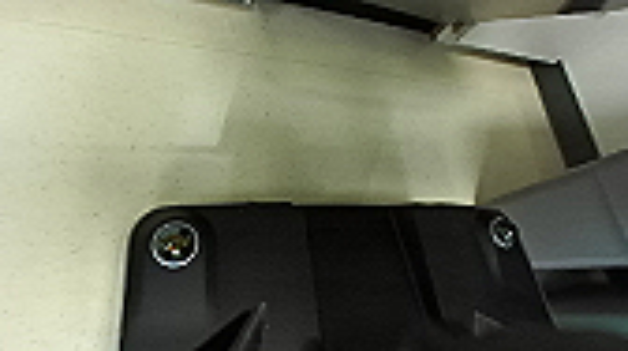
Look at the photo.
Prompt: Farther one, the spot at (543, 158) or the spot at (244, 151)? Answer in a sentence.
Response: In terms of distance to the camera, between the spot at (543, 158) and the spot at (244, 151) the larger belongs to the spot at (543, 158).

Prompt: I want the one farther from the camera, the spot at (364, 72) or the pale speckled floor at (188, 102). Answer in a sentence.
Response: Between the spot at (364, 72) and the pale speckled floor at (188, 102), the more distant from the lens is the spot at (364, 72).

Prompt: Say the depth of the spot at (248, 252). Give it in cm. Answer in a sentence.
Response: The range from the camera to the spot at (248, 252) is 47.6 centimeters.

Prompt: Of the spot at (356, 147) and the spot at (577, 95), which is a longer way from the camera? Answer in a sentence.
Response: Comparing the spot at (577, 95) and the spot at (356, 147), the more distant object is the spot at (577, 95).

